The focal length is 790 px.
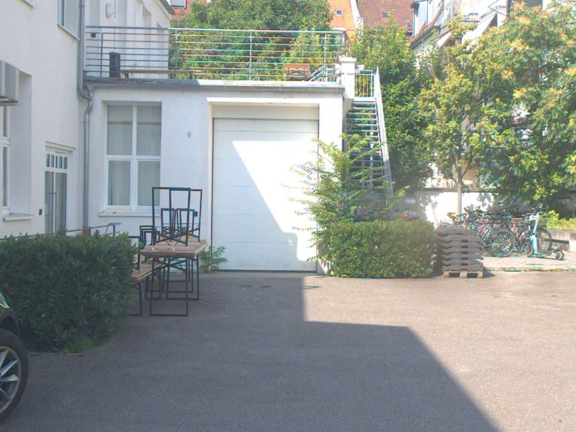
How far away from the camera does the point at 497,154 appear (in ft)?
90.2

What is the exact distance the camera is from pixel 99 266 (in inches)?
306

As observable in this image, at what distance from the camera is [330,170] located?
17.6 metres

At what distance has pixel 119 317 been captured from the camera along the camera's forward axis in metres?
8.37

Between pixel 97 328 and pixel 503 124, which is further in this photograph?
pixel 503 124

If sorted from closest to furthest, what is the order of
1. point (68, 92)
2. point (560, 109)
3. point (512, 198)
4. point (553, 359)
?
point (553, 359) → point (68, 92) → point (560, 109) → point (512, 198)

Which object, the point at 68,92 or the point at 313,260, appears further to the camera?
the point at 313,260

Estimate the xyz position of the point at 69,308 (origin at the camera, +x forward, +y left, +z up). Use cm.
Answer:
(767, 207, -84)

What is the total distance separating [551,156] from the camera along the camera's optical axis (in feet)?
80.6

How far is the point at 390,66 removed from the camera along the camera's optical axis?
28772 millimetres

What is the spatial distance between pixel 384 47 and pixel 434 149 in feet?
13.4

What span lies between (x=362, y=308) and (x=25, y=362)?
21.2ft

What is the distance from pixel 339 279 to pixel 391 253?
130 centimetres

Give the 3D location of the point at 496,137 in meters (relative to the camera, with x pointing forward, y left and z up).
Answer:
(23.52, -6.29, 2.24)

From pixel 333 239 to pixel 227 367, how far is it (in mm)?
9065

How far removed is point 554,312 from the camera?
36.3ft

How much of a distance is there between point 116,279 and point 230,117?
10.6 metres

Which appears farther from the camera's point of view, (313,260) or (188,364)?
(313,260)

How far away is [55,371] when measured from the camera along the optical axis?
684cm

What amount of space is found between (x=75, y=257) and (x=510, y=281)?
1015 centimetres

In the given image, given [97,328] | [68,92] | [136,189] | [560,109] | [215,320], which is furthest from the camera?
[560,109]

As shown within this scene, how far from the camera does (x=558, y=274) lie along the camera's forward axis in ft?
54.3

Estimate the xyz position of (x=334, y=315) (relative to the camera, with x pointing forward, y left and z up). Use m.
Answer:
(10.36, -0.61, -1.24)
